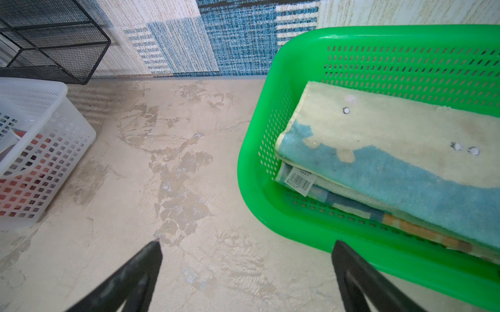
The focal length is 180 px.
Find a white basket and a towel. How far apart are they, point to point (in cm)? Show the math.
White basket: at (63, 144), depth: about 32.5 cm
Towel: at (407, 156), depth: about 19.4 cm
Offset in the image plane: about 51.7 cm
Depth offset = 32.5 - 19.4 = 13.1 cm
Straight-line distance = sqrt(offset in the image plane^2 + depth offset^2) = sqrt(51.7^2 + 13.1^2) = 53.3 cm
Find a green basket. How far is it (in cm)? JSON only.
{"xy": [429, 64], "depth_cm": 22.7}
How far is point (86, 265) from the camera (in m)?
0.27
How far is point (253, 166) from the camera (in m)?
0.19
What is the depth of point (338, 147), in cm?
21.6
